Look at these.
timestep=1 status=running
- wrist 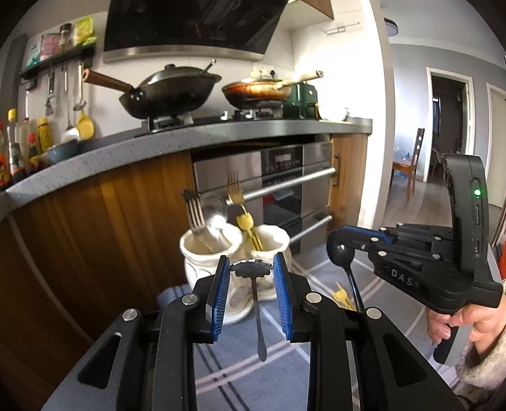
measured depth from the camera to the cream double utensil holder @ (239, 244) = 10 inches
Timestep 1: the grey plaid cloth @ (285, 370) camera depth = 8 inches
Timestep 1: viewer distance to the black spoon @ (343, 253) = 7 inches
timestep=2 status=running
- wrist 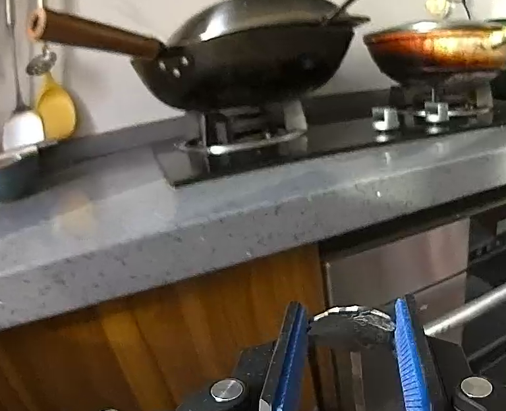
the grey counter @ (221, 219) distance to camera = 13 inches
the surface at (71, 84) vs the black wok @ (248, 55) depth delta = 12 inches
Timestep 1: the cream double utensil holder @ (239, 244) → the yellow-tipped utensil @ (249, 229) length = 3 inches
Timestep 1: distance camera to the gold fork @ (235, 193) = 14 inches
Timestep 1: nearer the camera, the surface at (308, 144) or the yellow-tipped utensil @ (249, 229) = the yellow-tipped utensil @ (249, 229)
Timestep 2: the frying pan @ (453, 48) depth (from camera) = 24 inches
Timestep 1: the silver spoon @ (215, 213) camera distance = 11 inches
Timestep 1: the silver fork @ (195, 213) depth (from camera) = 11 inches
